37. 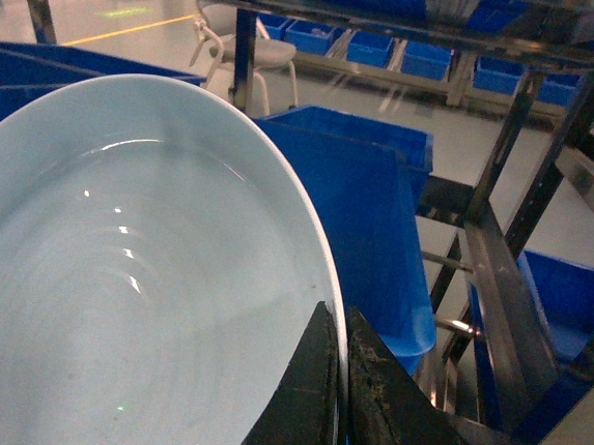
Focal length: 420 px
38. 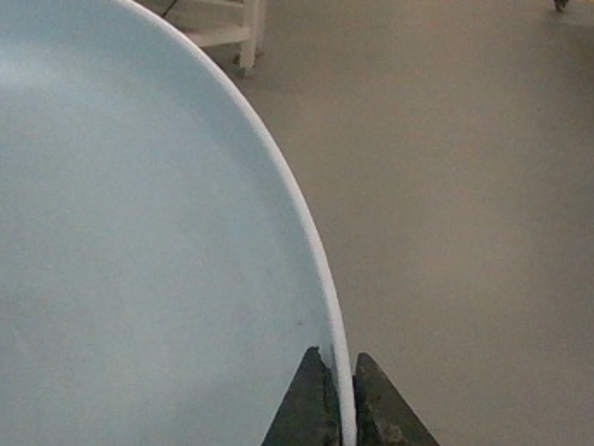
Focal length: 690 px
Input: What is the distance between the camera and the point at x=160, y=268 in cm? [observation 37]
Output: 13.4
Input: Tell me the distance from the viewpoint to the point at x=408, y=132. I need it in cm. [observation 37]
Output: 104.0
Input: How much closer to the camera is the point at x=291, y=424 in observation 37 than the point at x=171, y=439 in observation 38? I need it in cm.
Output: 4.2
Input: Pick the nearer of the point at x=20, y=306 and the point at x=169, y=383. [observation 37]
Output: point at x=169, y=383
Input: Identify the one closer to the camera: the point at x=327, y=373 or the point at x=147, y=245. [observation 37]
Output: point at x=327, y=373
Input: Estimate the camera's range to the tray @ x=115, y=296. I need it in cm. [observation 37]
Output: 13.6
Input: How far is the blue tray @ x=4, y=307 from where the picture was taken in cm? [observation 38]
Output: 13.1
